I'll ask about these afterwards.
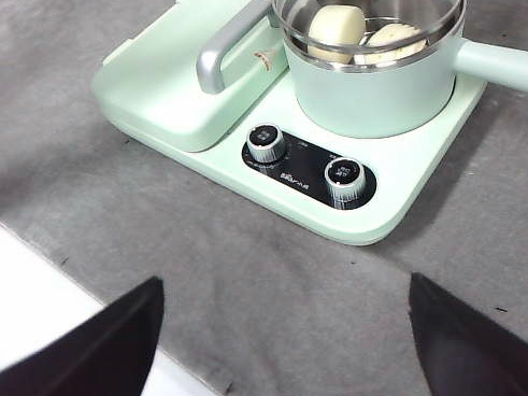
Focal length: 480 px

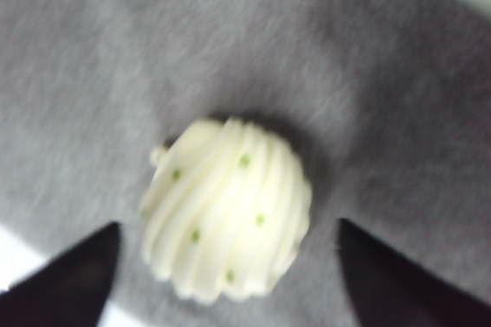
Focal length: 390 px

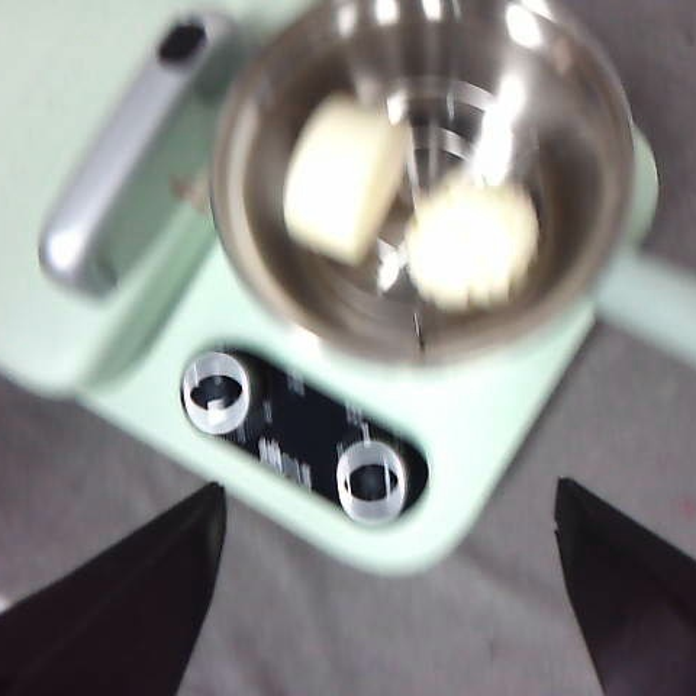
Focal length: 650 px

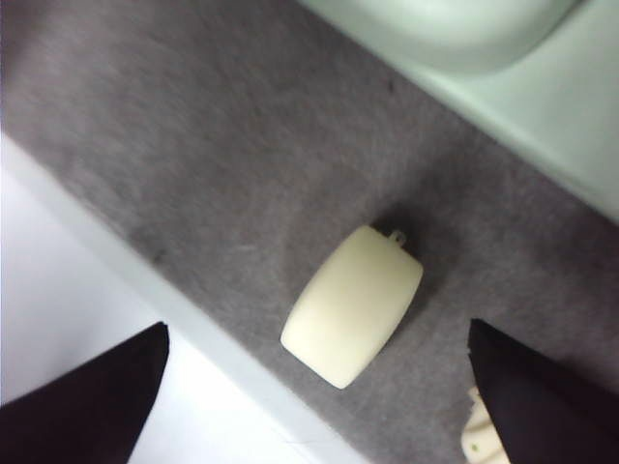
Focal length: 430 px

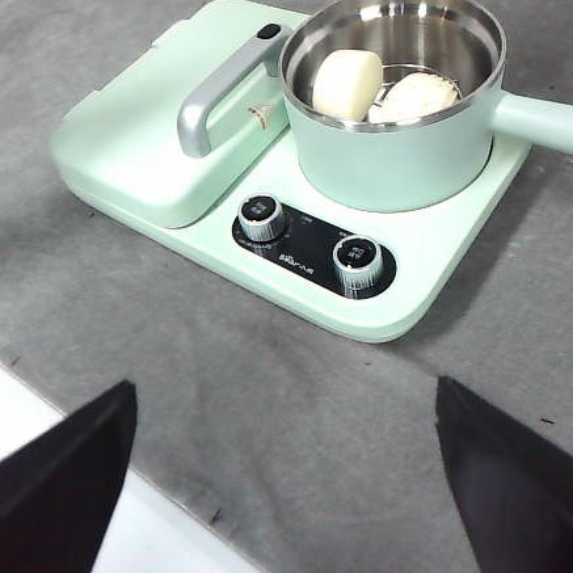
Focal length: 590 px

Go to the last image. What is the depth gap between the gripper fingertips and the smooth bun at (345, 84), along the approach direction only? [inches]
13.8
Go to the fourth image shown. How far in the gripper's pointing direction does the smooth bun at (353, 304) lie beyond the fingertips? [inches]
1.4
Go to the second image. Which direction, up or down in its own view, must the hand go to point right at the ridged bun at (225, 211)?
up
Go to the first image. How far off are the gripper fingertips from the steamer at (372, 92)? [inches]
11.8
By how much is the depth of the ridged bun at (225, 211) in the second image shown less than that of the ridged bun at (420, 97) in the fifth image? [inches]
12.1
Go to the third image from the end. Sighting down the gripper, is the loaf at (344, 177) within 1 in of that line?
no
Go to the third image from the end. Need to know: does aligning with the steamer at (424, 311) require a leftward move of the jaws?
no
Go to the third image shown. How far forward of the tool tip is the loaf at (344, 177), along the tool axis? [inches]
6.4
